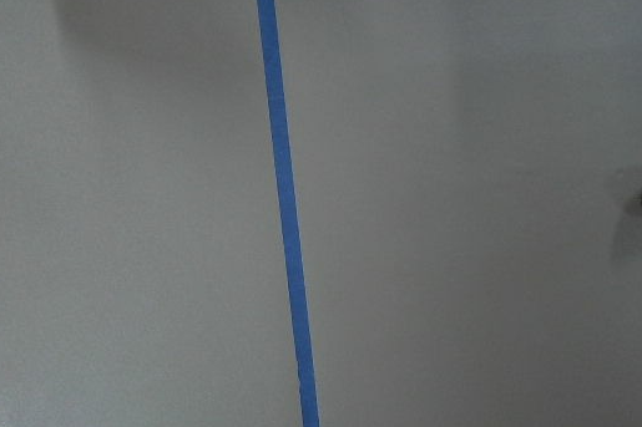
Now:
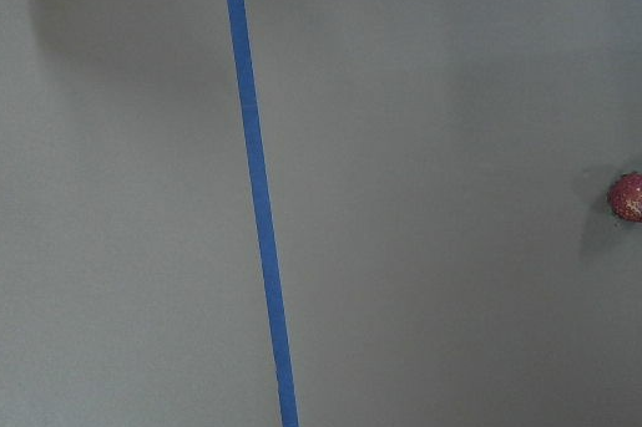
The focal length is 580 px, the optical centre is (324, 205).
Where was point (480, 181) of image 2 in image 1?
[511, 180]
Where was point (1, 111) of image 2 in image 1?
[22, 98]
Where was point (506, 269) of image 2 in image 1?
[535, 271]
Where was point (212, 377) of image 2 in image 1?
[233, 374]
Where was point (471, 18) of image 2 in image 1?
[507, 11]
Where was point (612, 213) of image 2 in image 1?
out of view
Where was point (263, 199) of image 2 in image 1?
[288, 194]
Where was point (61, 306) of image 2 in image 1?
[81, 299]
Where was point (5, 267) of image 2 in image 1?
[24, 258]
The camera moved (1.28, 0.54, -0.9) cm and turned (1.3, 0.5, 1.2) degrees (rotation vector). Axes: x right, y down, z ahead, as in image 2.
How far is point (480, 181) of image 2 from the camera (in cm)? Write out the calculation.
In image 1: (511, 180)
Lens distortion: small
Without the rotation = (511, 180) rotated by (-1.3, -0.5, -1.2) degrees = (505, 189)
Disparity in x = 505 - 480 = 25 px
Pixels from centre = 505 - 324 = 181 px
Depth = (focal length · move right - pixels from centre · move ahead) / disparity = (580 · 1.28 - 181 · (-0.9)) / 25 = (742.4 - (-162.9)) / 25 = 905.3 / 25 = 36.2 cm
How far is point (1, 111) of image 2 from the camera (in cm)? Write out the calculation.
In image 1: (22, 98)
Lens distortion: small
Without the rotation = (22, 98) rotated by (-1.3, -0.5, -1.2) degrees = (15, 117)
Disparity in x = 15 - 1 = 14 px
Pixels from centre = 15 - 324 = -309 px
Depth = (focal length · move right - pixels from centre · move ahead) / disparity = (580 · 1.28 - (-309) · (-0.9)) / 14 = (742.4 - 278.1) / 14 = 464.3 / 14 = 33.2 cm
